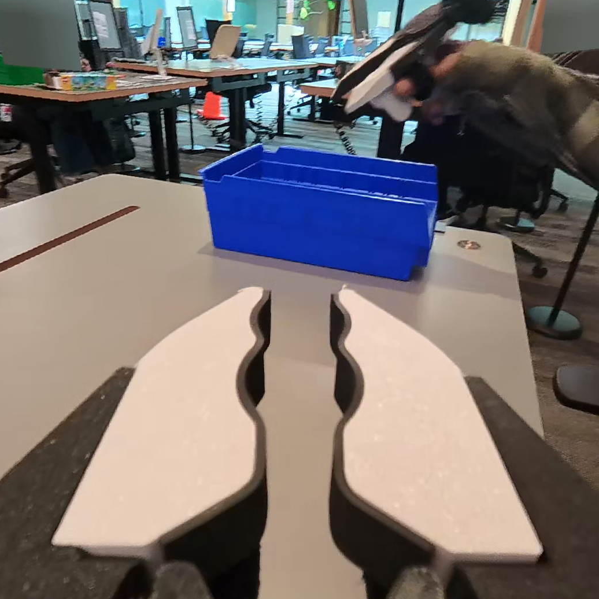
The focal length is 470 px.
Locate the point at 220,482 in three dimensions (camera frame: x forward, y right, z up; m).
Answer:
(0.070, -0.012, -0.028)

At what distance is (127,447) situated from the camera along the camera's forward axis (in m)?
0.076

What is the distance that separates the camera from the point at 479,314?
51.7 centimetres

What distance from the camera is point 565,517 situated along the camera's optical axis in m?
0.066

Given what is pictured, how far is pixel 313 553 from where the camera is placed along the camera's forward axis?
0.835 ft

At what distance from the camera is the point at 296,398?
372 millimetres

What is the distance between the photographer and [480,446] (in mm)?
77

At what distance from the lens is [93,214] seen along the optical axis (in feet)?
2.388

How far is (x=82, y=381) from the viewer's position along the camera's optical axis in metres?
0.378

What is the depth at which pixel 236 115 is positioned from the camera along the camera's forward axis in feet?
14.035
